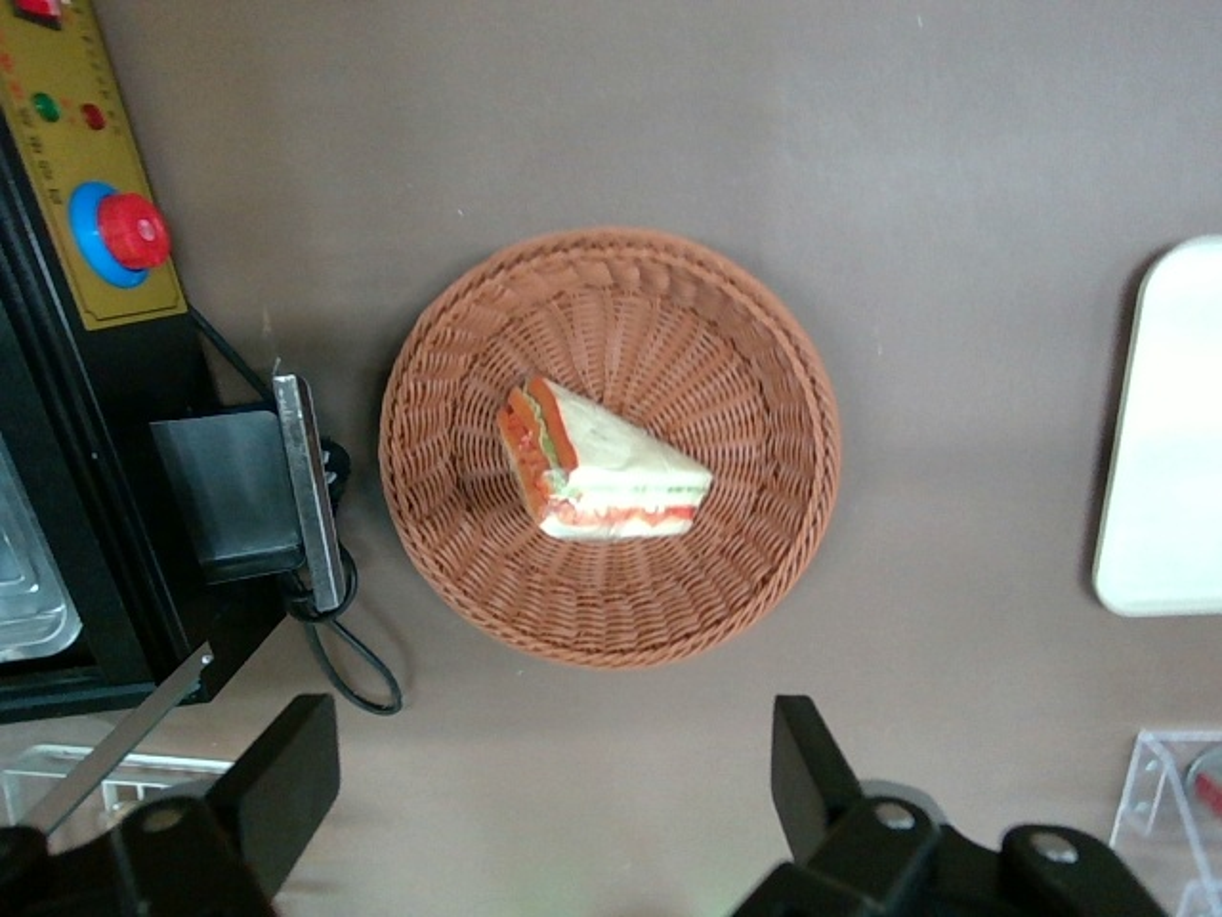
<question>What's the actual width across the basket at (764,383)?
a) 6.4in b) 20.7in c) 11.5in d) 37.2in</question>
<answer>c</answer>
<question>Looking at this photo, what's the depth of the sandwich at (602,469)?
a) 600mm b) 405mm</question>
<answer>b</answer>
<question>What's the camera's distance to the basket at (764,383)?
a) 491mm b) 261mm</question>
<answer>a</answer>
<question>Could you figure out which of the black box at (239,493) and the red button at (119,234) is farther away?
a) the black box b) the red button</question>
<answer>a</answer>
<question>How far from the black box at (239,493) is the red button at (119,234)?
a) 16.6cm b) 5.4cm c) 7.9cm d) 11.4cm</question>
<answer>a</answer>
